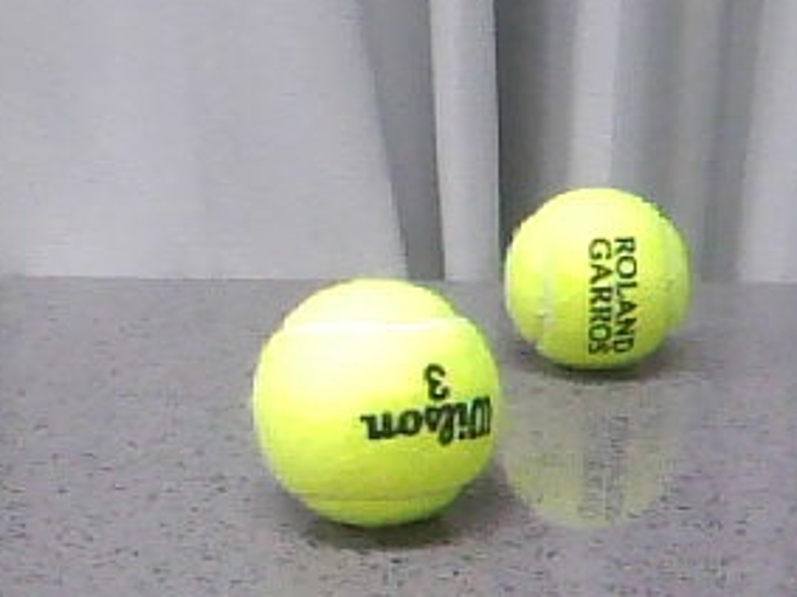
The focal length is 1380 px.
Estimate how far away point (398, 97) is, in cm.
60.5
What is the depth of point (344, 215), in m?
0.616
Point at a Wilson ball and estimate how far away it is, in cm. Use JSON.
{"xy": [378, 404], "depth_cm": 34.4}
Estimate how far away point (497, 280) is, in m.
0.631
